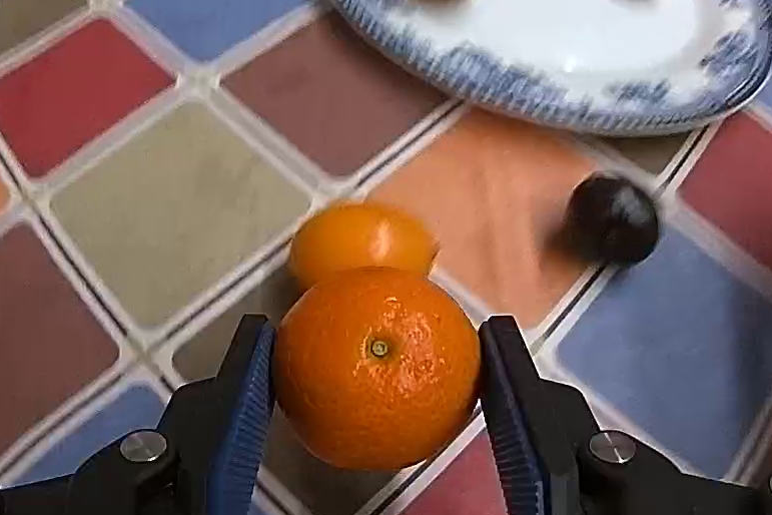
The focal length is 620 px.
Quick check: the small orange at pixel (374, 356) wider than 1.6 cm? Reply YES or NO.
=> YES
Pick the farther one: the small orange at pixel (374, 356) or the blue-rimmed white plate at pixel (547, 44). Tell me briefly.
=> I'd go with the blue-rimmed white plate.
Based on this photo, what's the distance between the small orange at pixel (374, 356) and the blue-rimmed white plate at pixel (547, 44)? Tell me briefly.
=> Looks like 17.4 cm.
